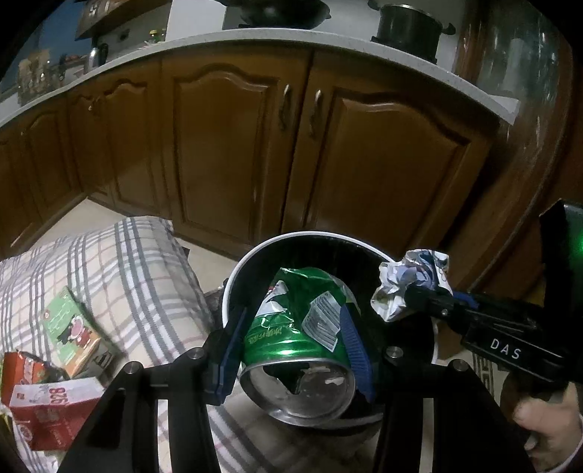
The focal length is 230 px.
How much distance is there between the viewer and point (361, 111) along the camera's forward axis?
43.7cm

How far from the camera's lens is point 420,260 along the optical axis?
15.7cm

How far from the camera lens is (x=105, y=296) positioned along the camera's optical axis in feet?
0.547

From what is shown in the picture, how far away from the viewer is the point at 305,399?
101 mm

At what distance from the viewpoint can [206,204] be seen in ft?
2.421

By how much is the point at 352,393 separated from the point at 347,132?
0.505 m

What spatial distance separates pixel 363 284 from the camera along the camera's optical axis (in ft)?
0.902

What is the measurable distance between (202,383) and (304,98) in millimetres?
540

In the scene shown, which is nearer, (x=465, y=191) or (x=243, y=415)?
(x=243, y=415)

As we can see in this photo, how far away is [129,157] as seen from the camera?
0.717 metres

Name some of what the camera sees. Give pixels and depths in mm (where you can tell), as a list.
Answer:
- green carton (69, 331)
- plaid cloth (106, 263): 190 mm
- wooden cabinet (516, 145)
- wad (394, 281): 167 mm
- crushed green can (298, 331): 96 mm
- red carton (50, 409)

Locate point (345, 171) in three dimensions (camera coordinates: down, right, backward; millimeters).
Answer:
(-159, 129, -537)

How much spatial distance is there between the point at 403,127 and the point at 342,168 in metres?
0.182

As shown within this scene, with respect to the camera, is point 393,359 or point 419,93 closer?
point 393,359

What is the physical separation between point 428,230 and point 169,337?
0.626 m

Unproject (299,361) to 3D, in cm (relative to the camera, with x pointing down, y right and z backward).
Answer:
(5.0, 0.3, -8.3)

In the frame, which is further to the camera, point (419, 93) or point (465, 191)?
point (465, 191)

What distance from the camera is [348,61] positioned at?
37.1 centimetres
